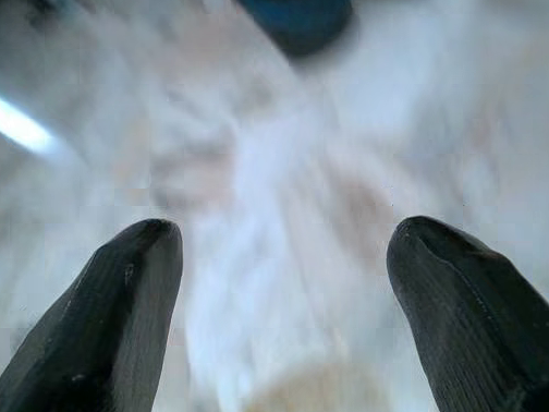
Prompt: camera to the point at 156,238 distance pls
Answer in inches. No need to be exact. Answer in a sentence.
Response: The camera sees the point at 156,238 at a depth of 3 in.

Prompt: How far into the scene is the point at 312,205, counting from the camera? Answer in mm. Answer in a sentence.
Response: The range from the camera to the point at 312,205 is 955 mm.

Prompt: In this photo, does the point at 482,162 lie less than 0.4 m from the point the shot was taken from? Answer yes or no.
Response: No

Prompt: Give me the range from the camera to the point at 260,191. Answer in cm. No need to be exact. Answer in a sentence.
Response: The distance between the lens and the point at 260,191 is 105 cm.

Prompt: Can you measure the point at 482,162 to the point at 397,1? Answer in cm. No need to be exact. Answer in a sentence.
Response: The point at 482,162 and the point at 397,1 sit about 51 cm from each other.

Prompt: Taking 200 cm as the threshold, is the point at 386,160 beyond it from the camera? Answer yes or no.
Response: No

